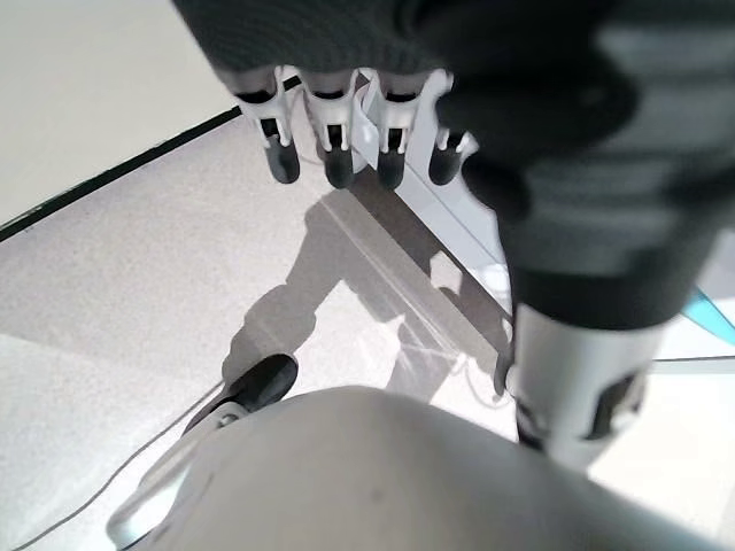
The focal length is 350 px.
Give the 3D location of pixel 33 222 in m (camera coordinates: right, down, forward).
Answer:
(-0.553, -0.138, 0.600)

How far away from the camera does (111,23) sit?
44.2 cm

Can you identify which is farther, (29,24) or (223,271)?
(223,271)

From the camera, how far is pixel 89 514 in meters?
0.50

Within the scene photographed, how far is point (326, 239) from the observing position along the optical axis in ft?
2.38

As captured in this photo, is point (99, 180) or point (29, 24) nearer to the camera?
point (29, 24)

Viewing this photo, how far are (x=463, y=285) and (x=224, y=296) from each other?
49.6 centimetres

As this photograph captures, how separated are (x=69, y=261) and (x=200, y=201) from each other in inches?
9.24

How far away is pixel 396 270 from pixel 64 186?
0.60 metres

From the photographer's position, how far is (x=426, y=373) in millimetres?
699

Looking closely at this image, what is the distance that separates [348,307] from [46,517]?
1.774 feet

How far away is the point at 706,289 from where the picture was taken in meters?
0.37

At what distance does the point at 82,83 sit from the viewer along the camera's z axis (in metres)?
0.48

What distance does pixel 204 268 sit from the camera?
65.3cm

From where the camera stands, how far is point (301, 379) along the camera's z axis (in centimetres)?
63.8

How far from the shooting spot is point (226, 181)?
0.71m

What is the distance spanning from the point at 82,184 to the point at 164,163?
0.459ft

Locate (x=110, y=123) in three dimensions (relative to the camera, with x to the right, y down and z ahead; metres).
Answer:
(-0.390, -0.281, 0.554)

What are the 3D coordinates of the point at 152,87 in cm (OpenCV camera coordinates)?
(-32.6, -33.6, 55.4)

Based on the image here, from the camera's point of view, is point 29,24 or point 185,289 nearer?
point 29,24

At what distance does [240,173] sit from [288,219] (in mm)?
134
